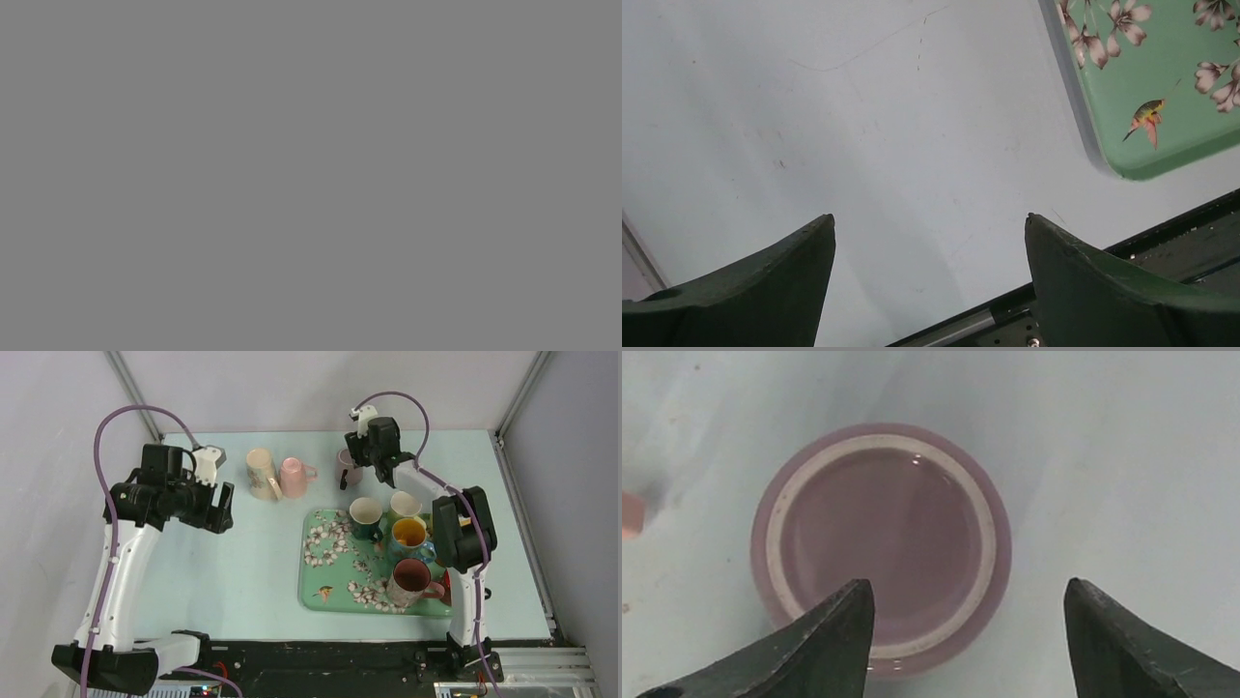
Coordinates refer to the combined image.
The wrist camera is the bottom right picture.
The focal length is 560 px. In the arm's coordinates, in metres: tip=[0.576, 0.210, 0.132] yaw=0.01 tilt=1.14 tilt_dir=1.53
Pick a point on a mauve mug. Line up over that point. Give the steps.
Mauve mug: at (880, 543)
Where the gripper would land: (959, 604)
Error right in the picture ≈ -0.025 m
Error up in the picture ≈ 0.018 m
Picture right, in the arm's axes = (cos(yaw), sin(yaw)) = (cos(0.01), sin(0.01)) = (1.000, 0.010)
Picture up, in the arm's axes = (-sin(yaw), cos(yaw)) = (-0.010, 1.000)
Move = error right · picture right + error up · picture up = -0.025 · (1.000, 0.010) + 0.018 · (-0.010, 1.000) = (-0.025, 0.018) m
Goal = tip + move = (0.576, 0.210) + (-0.025, 0.018) = (0.551, 0.228) m
Distance to move = √((-0.025)² + 0.018²) = 0.031 m
Lined up before moving (within 0.02 m)? 0.031 ≥ 0.02, so no
